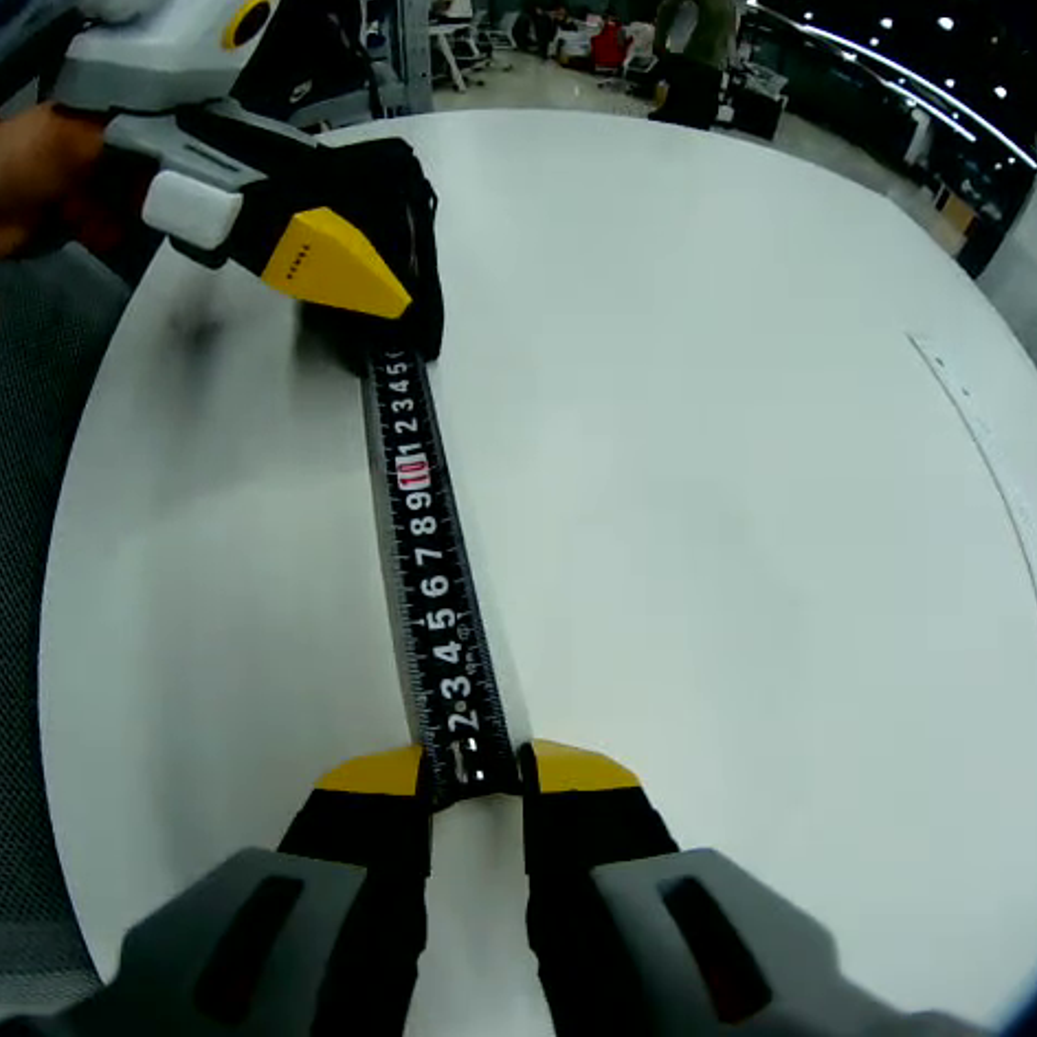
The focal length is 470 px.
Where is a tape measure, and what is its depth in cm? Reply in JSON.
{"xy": [451, 679], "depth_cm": 12.1}
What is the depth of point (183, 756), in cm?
12.0
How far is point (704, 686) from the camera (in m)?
0.134
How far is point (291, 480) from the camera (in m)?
0.165
